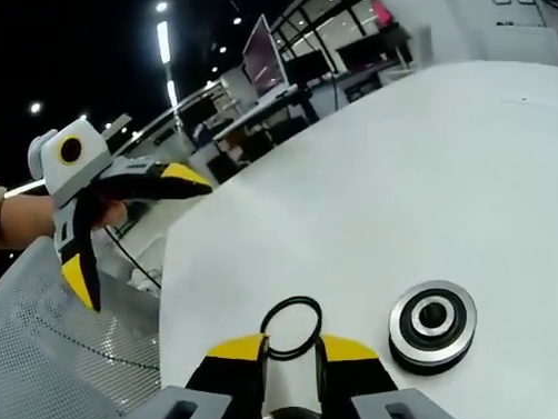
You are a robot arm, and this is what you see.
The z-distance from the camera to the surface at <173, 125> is 405.5 cm.
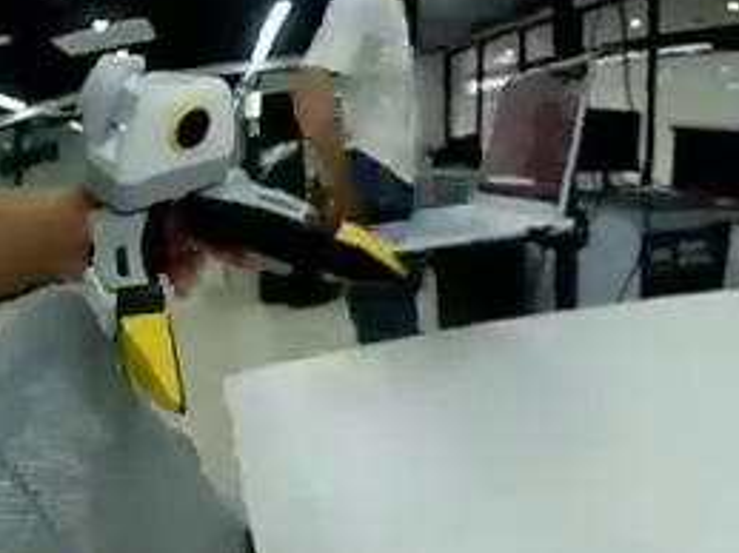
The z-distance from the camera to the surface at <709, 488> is 34.3 cm.
